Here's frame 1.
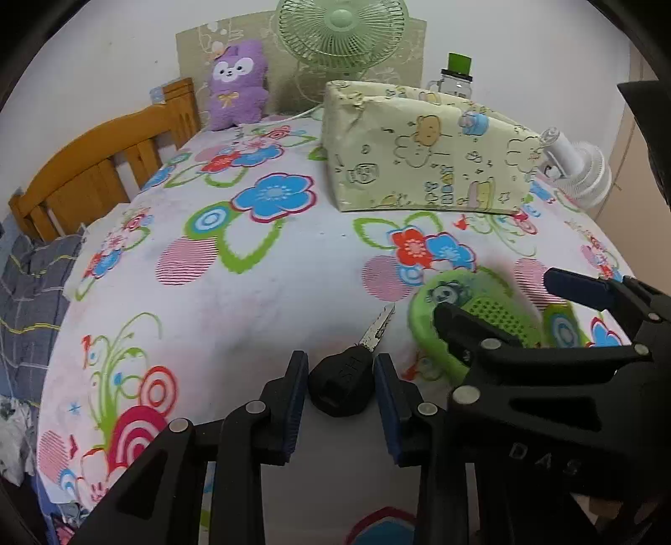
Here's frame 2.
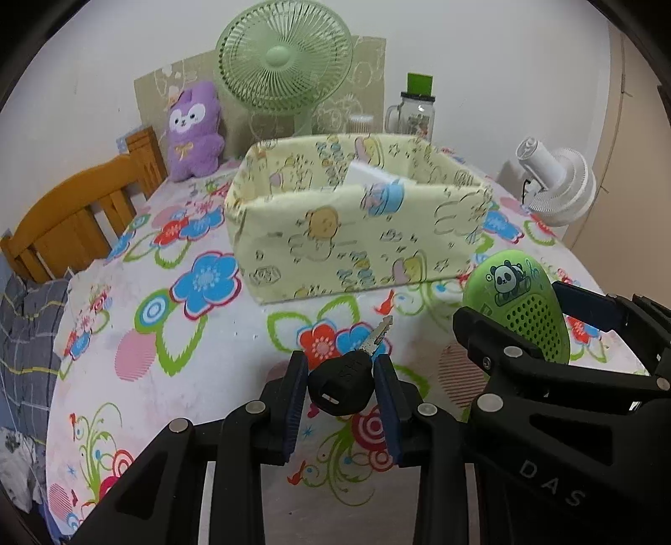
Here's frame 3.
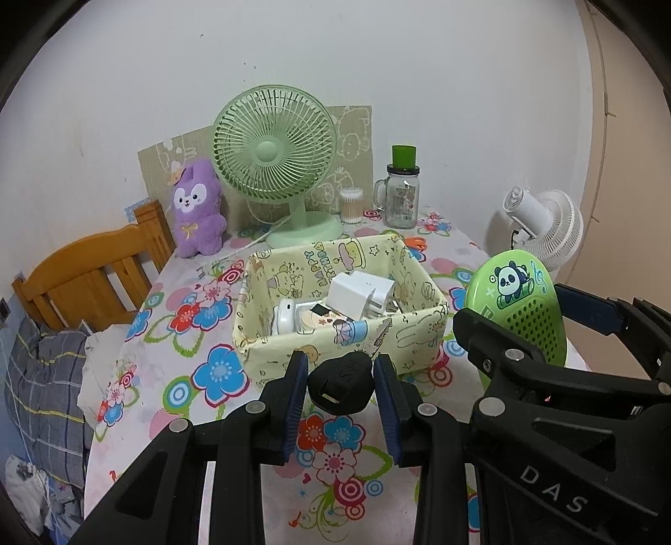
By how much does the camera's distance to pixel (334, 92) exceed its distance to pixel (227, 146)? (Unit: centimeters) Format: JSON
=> {"answer_cm": 12.4}
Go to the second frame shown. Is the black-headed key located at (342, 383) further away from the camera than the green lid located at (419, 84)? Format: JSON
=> {"answer": false}
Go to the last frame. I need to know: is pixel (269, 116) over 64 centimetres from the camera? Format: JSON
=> {"answer": false}
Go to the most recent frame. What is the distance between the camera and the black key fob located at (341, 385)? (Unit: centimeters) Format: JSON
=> {"answer_cm": 11.2}
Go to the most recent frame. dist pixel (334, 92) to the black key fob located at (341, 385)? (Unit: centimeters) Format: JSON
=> {"answer_cm": 61.7}
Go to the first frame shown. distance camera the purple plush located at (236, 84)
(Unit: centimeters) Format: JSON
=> {"answer_cm": 35.5}
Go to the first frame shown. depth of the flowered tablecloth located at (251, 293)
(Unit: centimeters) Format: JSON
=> {"answer_cm": 15.6}
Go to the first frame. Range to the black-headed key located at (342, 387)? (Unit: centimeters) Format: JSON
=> {"answer_cm": 11.2}
